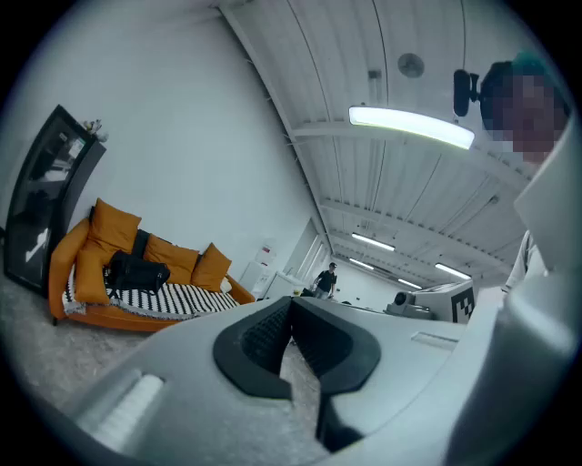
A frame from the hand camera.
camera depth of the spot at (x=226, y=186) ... 1.5 metres
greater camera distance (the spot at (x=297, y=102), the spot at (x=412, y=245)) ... The spot at (x=412, y=245)
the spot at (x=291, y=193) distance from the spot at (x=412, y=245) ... 3.5 metres
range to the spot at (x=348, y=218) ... 3.6 metres
